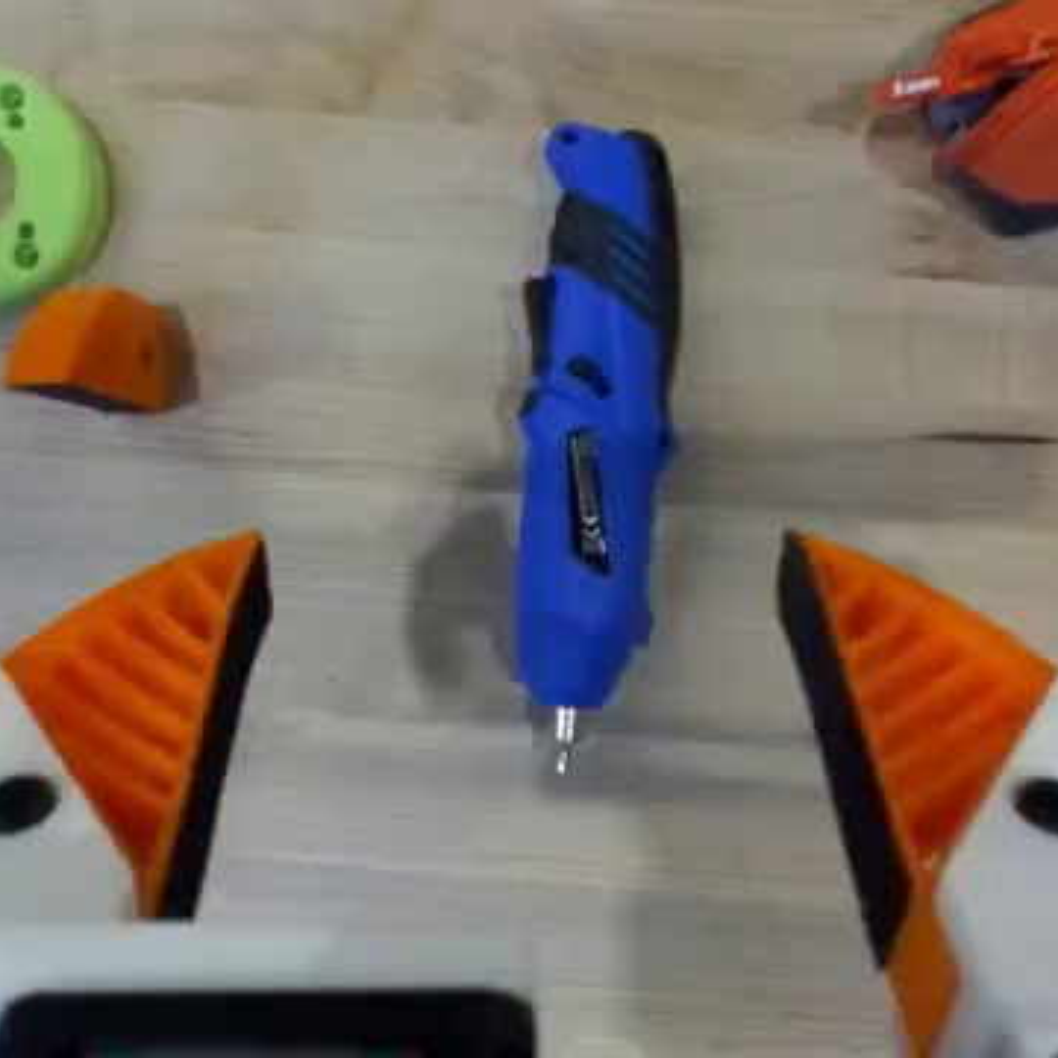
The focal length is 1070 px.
Q: What's the end-to-end length of the blue screwdriver? Use cm.
A: 19.8 centimeters
Q: How much jaw opening does the blue screwdriver require? Use cm.
A: 5.1 centimeters
Q: Estimate depth: the blue screwdriver. Use cm.
A: 36.5 centimeters
